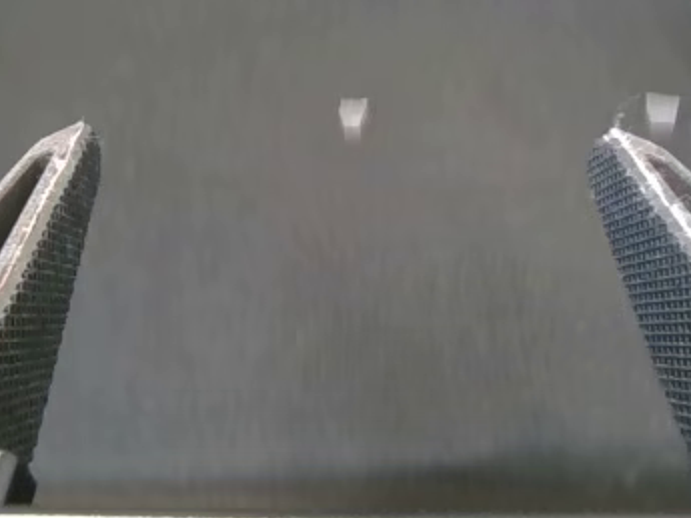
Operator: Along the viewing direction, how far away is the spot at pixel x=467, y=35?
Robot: 49.3 cm
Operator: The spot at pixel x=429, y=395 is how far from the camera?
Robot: 31.7 cm
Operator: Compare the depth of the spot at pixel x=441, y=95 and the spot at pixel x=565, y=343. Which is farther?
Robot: the spot at pixel x=441, y=95
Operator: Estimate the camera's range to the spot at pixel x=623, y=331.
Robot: 34.4 cm
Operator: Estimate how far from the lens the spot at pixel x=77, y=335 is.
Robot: 32.3 cm
